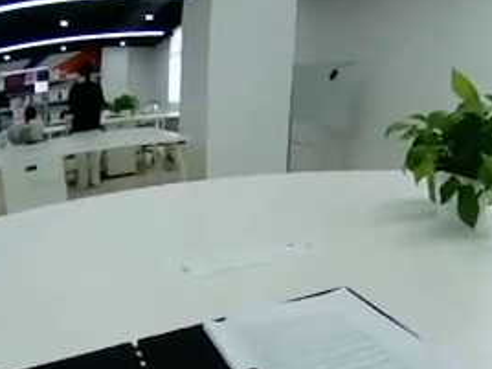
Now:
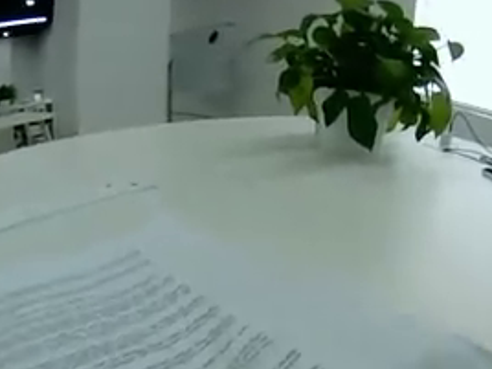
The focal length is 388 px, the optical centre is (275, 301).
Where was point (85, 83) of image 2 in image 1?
[213, 109]
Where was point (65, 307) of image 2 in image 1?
[306, 335]
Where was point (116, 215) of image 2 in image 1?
[307, 273]
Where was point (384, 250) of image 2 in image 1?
[471, 318]
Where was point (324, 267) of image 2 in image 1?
[436, 326]
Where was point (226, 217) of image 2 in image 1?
[379, 285]
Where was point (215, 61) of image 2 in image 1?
[335, 98]
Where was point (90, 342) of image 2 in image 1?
[328, 355]
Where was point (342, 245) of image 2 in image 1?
[447, 312]
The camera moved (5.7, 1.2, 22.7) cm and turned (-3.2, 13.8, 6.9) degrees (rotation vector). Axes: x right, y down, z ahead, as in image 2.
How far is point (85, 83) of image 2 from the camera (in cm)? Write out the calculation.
In image 1: (213, 109)
Lens distortion: too large to triangulate
Depth ≈ 204.3 cm
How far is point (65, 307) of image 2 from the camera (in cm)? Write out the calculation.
In image 1: (306, 335)
Lens distortion: too large to triangulate
Depth ≈ 20.3 cm
